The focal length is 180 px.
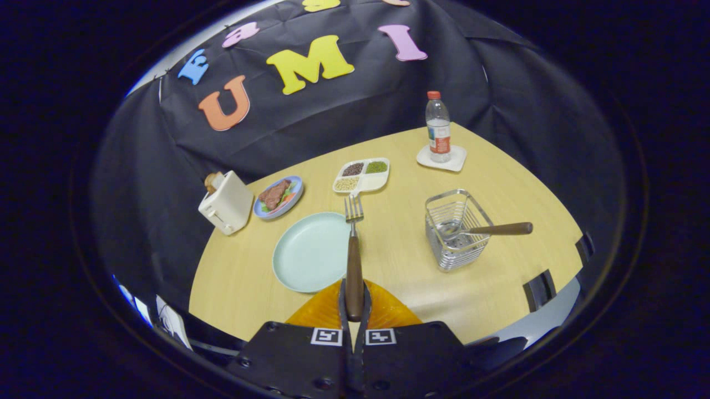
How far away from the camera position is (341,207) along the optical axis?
1.476ft

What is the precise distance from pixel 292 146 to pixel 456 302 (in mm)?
937

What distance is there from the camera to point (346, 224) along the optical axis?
37.9 cm

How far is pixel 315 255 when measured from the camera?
34.7 centimetres

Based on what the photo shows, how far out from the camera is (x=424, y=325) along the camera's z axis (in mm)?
62

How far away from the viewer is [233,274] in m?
0.363

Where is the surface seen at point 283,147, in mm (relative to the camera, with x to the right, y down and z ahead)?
(-390, -326, 813)

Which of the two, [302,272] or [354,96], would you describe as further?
[354,96]

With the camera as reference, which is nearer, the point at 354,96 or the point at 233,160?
the point at 354,96

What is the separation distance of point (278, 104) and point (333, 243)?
0.779 metres

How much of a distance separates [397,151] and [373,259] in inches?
17.17

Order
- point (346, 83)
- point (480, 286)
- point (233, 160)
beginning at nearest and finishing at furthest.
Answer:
point (480, 286), point (346, 83), point (233, 160)

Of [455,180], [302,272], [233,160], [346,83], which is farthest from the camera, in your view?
[233,160]

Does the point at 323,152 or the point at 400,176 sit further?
the point at 323,152

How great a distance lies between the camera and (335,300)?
3.97 inches

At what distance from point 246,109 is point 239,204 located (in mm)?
573

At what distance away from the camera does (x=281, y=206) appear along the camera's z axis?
1.637 feet

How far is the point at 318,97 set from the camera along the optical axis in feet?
2.202

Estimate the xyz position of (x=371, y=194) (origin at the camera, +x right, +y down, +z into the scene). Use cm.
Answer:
(3.0, -2.7, 45.4)

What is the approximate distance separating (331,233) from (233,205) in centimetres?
38.2

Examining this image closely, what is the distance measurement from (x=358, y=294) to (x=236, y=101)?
103.2cm

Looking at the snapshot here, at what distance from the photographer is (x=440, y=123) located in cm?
35.6

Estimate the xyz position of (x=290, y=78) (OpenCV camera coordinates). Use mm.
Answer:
(-324, -668, 581)
